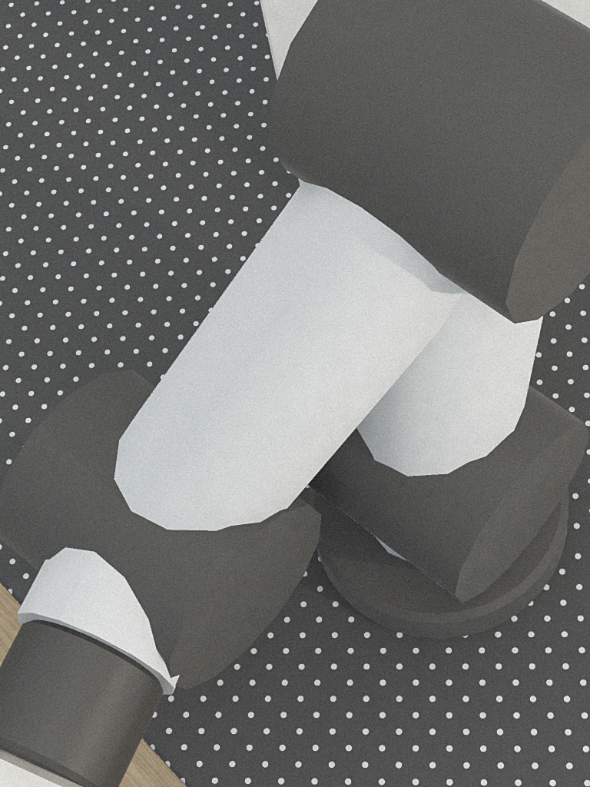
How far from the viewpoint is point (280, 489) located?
29.37 inches

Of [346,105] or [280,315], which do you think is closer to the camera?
[346,105]

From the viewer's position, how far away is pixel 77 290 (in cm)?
103.4

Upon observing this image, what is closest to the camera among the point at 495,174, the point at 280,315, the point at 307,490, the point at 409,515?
the point at 495,174

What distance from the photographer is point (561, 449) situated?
0.82 metres

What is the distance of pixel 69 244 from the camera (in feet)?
3.44

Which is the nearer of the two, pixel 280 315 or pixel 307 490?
pixel 280 315

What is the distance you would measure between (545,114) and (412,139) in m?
0.05

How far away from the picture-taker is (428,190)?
609 millimetres

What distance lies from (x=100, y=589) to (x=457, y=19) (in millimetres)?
312

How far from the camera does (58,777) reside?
0.75m

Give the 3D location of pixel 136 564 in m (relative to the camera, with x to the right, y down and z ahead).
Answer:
(-0.073, 0.078, 0.764)

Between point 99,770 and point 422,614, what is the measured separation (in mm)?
210

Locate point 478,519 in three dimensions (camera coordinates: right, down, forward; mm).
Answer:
(86, 59, 784)

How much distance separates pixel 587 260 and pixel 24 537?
1.003 ft

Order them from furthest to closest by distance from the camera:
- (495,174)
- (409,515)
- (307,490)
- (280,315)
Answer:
(307,490) > (409,515) > (280,315) > (495,174)

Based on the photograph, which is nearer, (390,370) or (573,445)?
(390,370)

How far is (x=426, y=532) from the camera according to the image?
801mm

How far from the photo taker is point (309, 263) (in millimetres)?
666

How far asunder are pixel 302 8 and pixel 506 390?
9.73 inches

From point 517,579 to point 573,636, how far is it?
0.165ft

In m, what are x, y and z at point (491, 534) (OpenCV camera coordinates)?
(0.094, 0.068, 0.803)

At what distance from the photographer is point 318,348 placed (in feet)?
2.23
